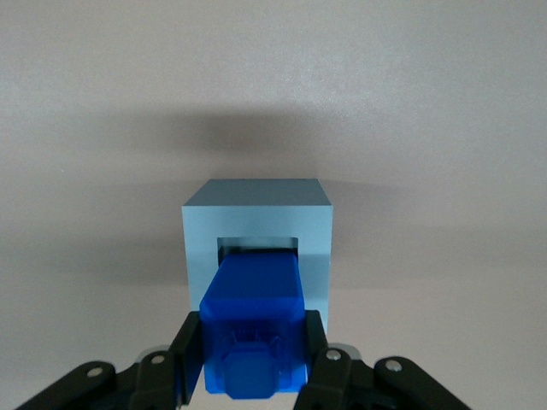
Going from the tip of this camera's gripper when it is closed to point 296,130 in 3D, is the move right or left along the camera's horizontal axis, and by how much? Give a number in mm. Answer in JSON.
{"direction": "right", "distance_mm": 25}

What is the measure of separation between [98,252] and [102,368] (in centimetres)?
21.6

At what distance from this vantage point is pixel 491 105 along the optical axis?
0.255m

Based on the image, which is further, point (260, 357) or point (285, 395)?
point (285, 395)

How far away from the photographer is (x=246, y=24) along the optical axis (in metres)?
0.241

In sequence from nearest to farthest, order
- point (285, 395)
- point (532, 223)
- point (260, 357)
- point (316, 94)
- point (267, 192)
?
1. point (260, 357)
2. point (267, 192)
3. point (316, 94)
4. point (532, 223)
5. point (285, 395)

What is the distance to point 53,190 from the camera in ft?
0.907

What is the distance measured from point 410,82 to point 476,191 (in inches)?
4.24

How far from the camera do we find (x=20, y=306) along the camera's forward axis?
0.306 m

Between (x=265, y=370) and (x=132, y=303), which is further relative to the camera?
(x=132, y=303)

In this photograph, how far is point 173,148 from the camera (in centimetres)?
26.6

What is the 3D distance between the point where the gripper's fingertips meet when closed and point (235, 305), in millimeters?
18

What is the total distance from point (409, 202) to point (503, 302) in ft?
0.452

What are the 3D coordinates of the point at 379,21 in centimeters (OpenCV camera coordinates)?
(7.5, -13.5, 24.0)

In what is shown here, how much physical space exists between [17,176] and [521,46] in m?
0.413

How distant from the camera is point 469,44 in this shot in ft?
0.800

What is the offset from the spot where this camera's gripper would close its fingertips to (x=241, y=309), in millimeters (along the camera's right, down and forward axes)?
(-6, -8, -13)

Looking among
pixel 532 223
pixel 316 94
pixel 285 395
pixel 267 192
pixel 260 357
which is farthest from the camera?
pixel 285 395

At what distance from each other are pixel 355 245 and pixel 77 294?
0.259 m

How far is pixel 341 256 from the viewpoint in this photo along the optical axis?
0.953ft

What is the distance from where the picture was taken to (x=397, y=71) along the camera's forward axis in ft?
0.817

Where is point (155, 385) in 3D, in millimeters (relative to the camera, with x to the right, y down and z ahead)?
(-35, 51, 93)

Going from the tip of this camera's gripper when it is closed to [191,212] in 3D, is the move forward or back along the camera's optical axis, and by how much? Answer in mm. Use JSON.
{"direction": "forward", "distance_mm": 44}

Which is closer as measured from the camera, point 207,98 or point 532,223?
point 207,98

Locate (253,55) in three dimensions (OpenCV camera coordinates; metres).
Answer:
(-0.018, -0.113, 0.247)

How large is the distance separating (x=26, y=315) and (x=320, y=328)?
31.7 centimetres

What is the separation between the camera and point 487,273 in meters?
0.294
